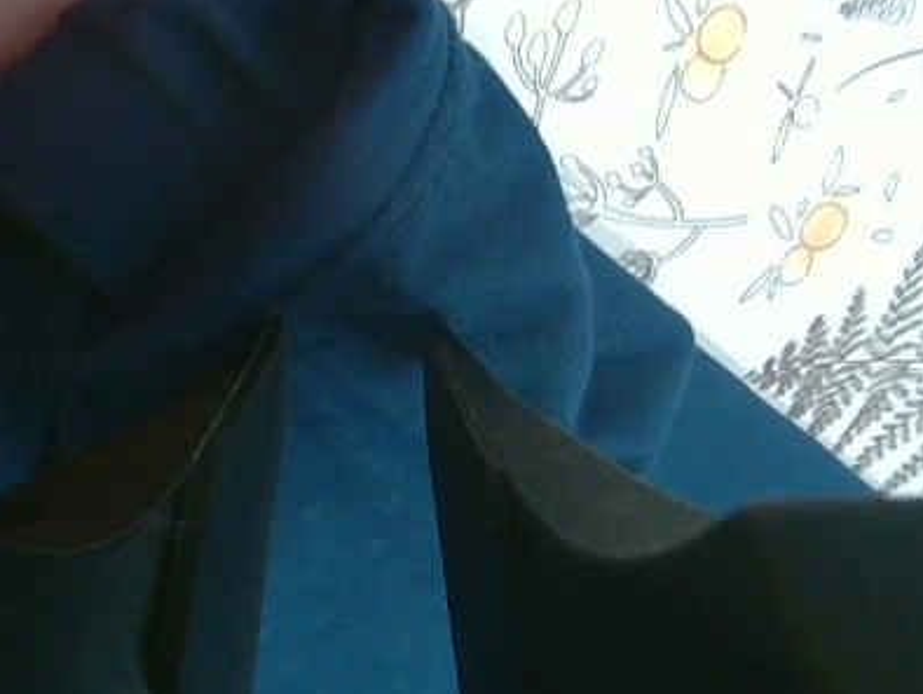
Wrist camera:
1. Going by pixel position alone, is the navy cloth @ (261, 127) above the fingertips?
Yes.
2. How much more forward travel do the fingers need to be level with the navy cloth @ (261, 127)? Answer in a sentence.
Only counting the approach direction, the navy cloth @ (261, 127) is forward of the fingertip plane by 1.3 cm.
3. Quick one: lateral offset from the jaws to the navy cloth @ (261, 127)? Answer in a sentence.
For the fingers to line up with the navy cloth @ (261, 127), the hand should shift 1.2 cm left.
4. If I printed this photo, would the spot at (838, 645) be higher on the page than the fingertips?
No.
